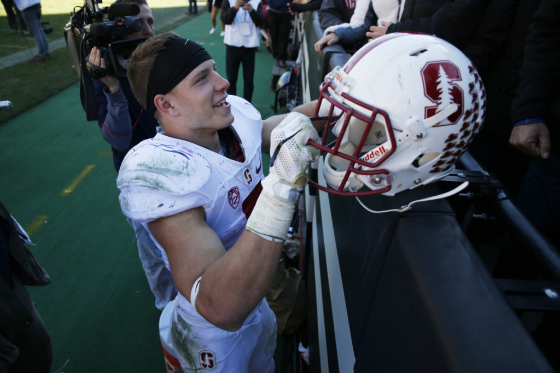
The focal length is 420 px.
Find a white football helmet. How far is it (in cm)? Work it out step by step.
Location: (398, 115)
Endpoints: (316, 187), (464, 56)
Size in pixels = √((464 − 316)² + (187 − 56)²) = 198 px
Actual size ≈ 34.7 cm
Depth = focal length × actual size ÷ size in pixels = 420 × 34.7 ÷ 198 = 73.6 cm
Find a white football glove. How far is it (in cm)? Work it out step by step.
Location: (283, 178)
Endpoints: (265, 238), (302, 115)
Size in pixels = √((302 − 265)² + (238 − 115)²) = 128 px
Actual size ≈ 22.9 cm
Depth = focal length × actual size ÷ size in pixels = 420 × 22.9 ÷ 128 = 75.1 cm
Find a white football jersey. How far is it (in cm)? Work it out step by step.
Location: (195, 183)
Endpoints: (145, 227), (261, 126)
Size in pixels = √((261 − 145)² + (227 − 126)²) = 154 px
Actual size ≈ 32.8 cm
Depth = focal length × actual size ÷ size in pixels = 420 × 32.8 ÷ 154 = 89.5 cm
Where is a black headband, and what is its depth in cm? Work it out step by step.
Location: (173, 67)
Endpoints: (146, 108), (194, 42)
Size in pixels = √((194 − 146)² + (108 − 42)²) = 82 px
Actual size ≈ 18.6 cm
Depth = focal length × actual size ÷ size in pixels = 420 × 18.6 ÷ 82 = 95.3 cm
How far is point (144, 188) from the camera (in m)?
0.84
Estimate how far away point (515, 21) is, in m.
1.19
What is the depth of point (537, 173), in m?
1.11
